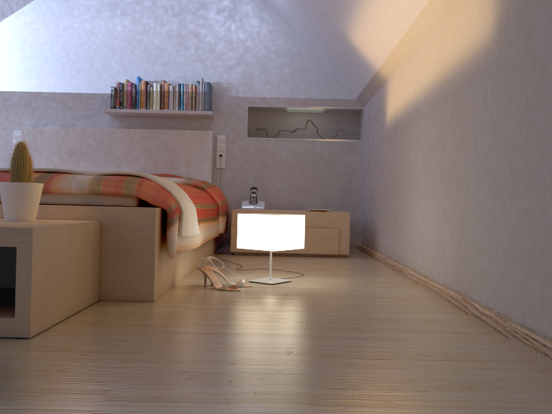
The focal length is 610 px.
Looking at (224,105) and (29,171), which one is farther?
(224,105)

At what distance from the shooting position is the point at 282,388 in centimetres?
128

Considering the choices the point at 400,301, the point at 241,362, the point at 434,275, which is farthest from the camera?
the point at 434,275

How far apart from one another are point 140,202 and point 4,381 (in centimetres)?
127

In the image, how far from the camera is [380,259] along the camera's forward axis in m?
4.13

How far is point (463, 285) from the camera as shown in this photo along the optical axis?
2355 millimetres

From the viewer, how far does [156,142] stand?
17.2 ft

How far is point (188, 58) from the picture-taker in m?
5.33

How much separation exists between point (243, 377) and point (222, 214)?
2936mm

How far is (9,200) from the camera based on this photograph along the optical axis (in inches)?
80.0

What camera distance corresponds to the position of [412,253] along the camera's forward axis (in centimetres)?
325

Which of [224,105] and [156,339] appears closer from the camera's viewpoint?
[156,339]

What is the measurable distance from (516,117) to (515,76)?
5.1 inches

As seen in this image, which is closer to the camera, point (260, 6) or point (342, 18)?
point (342, 18)

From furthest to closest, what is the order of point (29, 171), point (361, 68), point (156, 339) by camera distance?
point (361, 68) > point (29, 171) > point (156, 339)

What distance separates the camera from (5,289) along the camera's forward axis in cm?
218

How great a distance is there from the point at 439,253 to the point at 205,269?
3.45 feet

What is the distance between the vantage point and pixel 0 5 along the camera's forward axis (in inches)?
210

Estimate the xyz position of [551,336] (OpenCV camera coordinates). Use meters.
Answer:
(0.72, 0.34, 1.59)

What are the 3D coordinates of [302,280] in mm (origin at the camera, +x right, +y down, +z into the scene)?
(134, 370, 3059)

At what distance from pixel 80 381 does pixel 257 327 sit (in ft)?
2.27

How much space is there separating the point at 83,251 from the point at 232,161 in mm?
3288

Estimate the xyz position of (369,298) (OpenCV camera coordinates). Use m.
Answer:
(0.39, 0.38, 2.53)
